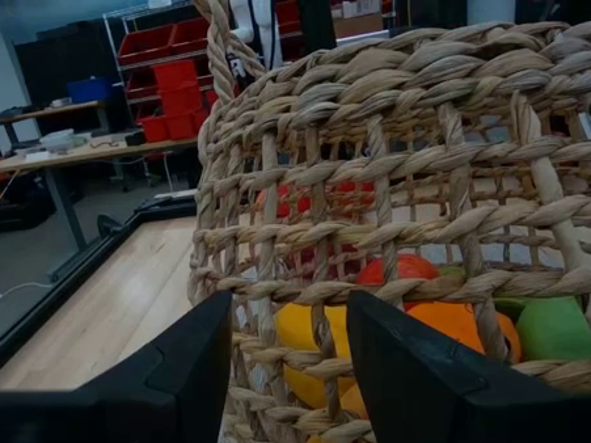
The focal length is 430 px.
### Forward distance along the approach axis, fingertips to the green pear at (553, 332)?
[1] 2.8 inches
[2] 4.5 inches
2

### Work out how much the end effector should move sideways and vertically to point at the green pear at (553, 332).
[1] 6.3 inches to the right, 3.1 inches down
[2] 6.3 inches to the left, 3.1 inches down
[3] 6.3 inches to the right, 3.1 inches up
[4] 6.3 inches to the left, 3.1 inches up
1

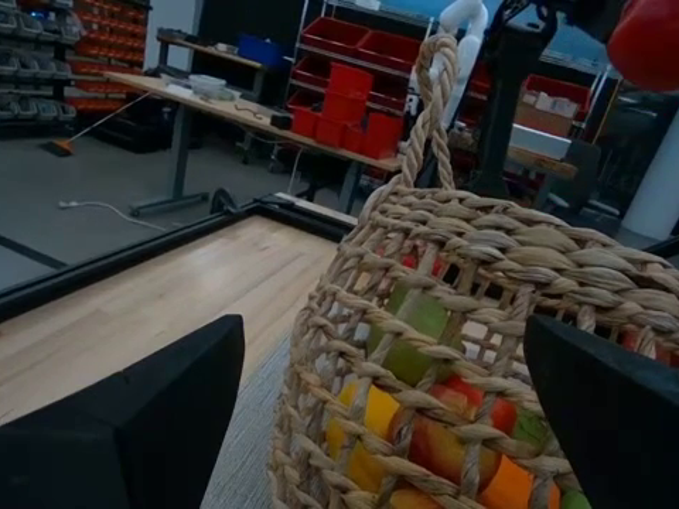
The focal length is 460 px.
### Forward distance along the approach axis, fingertips to the basket at (454, 262)?
[1] 3.4 inches
[2] 1.9 inches
[3] 6.0 inches
[4] 1.1 inches
1

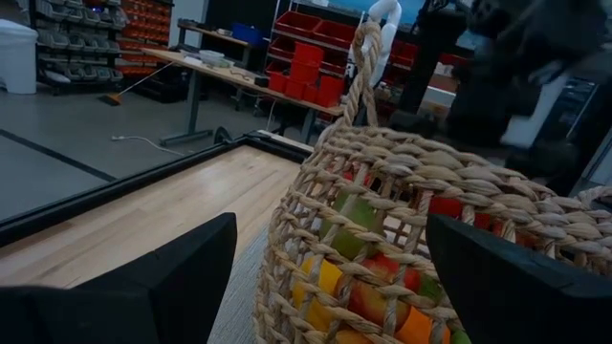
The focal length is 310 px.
### Forward distance along the approach axis, fingertips to the basket at (422, 172)?
[1] 2.9 inches
[2] 1.5 inches
1

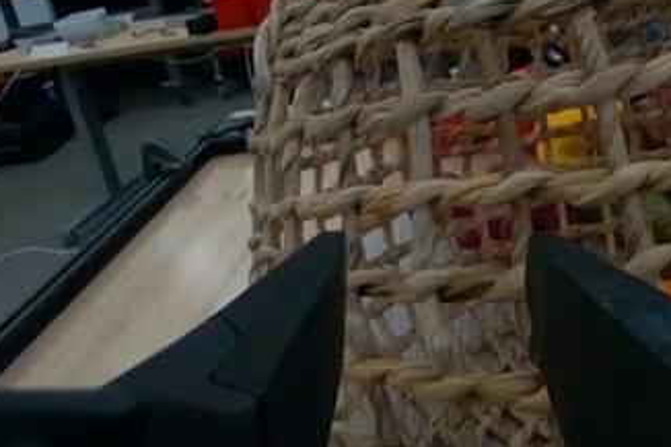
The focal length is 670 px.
### Forward distance along the approach axis, fingertips to the basket at (521, 85)?
[1] 1.5 inches
[2] 4.1 inches
[3] 2.1 inches
[4] 2.9 inches
3

